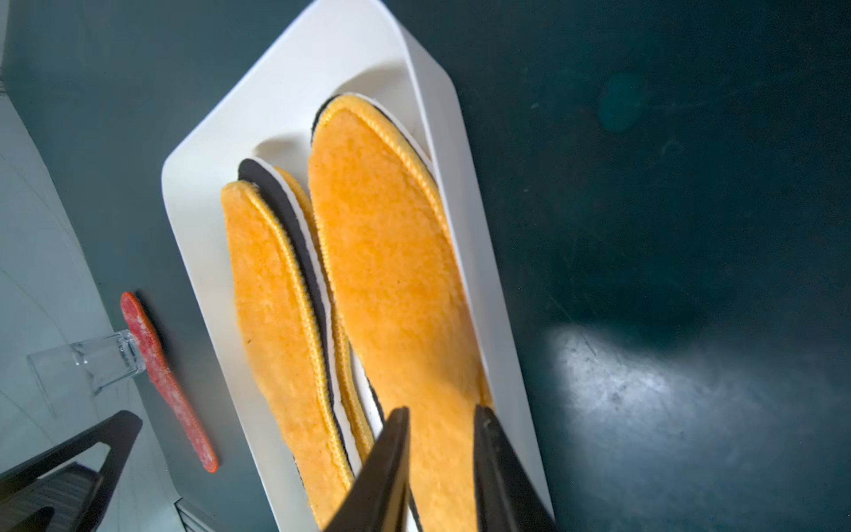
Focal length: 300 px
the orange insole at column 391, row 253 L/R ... left
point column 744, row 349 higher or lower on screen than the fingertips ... higher
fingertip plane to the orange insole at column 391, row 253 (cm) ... 3.2
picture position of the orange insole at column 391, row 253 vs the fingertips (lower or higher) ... higher
